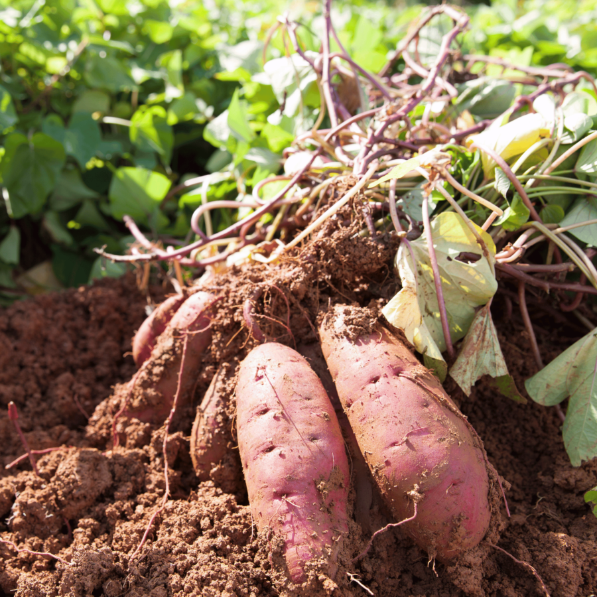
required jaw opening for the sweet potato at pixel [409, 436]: 3 inches
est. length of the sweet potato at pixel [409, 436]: 7 inches
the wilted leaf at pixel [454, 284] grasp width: 3 inches
